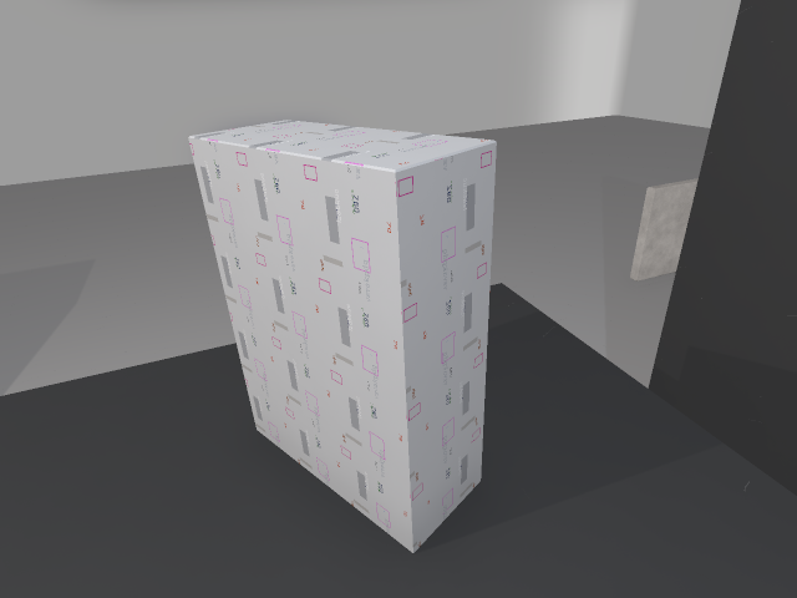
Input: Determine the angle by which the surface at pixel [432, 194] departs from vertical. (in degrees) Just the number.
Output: 0
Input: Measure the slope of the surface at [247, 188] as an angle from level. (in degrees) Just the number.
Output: 90
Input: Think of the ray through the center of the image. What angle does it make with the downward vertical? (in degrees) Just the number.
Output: 62
